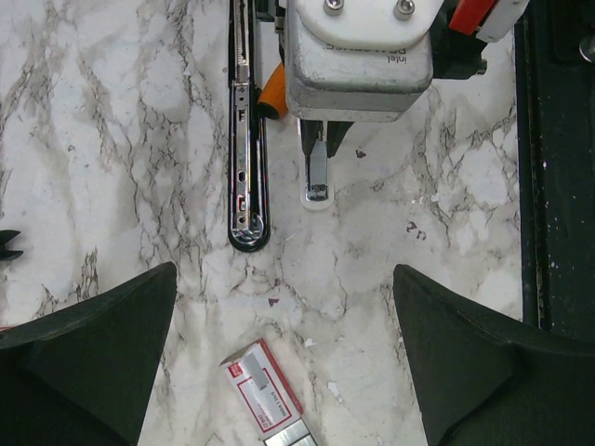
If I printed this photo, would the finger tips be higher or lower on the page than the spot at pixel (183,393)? higher
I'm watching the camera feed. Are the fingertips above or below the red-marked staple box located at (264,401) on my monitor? above
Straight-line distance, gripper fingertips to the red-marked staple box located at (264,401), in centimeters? 18.0cm
